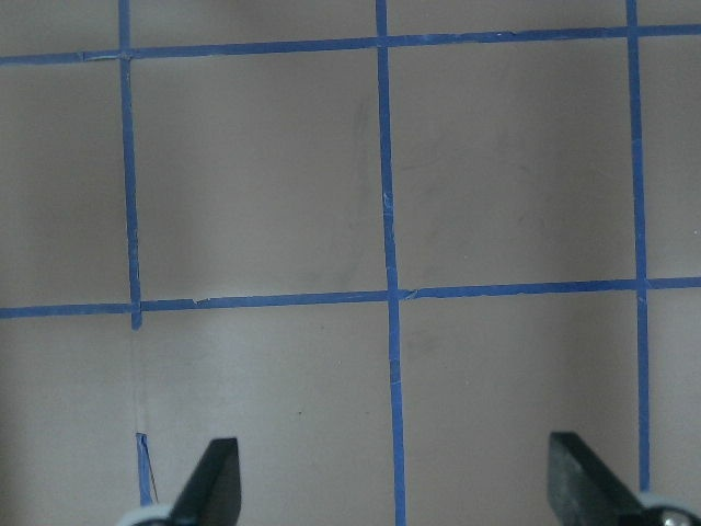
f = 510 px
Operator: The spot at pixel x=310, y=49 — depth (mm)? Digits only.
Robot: 480
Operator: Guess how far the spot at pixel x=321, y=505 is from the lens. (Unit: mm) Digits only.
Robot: 496
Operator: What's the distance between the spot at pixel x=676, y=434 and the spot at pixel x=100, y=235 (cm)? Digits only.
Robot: 58.9
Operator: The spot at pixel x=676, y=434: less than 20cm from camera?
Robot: nope
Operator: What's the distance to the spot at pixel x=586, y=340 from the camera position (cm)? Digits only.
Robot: 49.0
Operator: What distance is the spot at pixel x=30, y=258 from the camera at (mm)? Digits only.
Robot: 488
